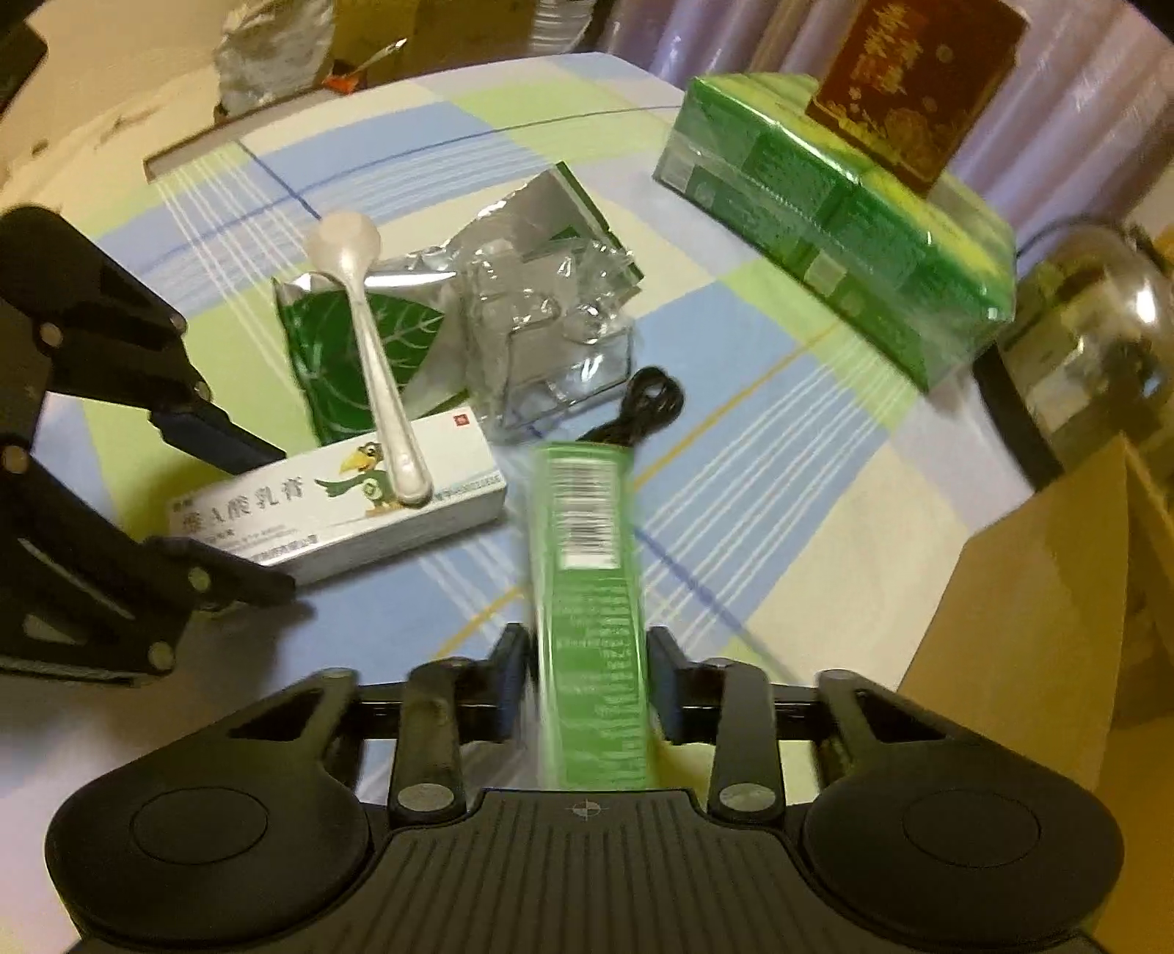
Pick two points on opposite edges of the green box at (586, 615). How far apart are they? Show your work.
True span ≈ 2.7 cm
Edge pixels: (535, 617), (643, 613)
Apparent span = √((643 - 535)² + (617 - 613)²) = 108 px
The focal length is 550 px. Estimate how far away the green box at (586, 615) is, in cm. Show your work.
Distance = focal length × true span / apparent span = 550 × 2.7 / 108 = 13.8 cm
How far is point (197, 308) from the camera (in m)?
0.22
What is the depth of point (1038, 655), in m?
0.14
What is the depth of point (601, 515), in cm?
14.7
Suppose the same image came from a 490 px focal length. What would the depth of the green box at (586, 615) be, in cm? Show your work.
Distance = focal length × true span / apparent span = 490 × 2.7 / 108 = 12.2 cm
